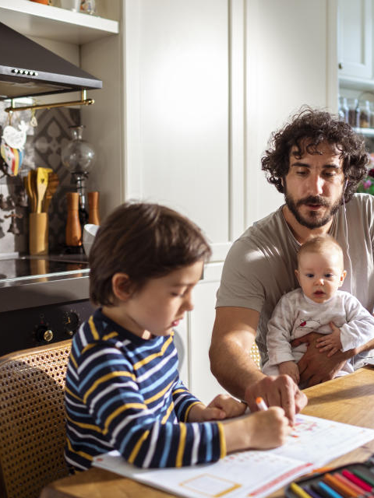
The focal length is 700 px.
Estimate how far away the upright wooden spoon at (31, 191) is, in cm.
286.7
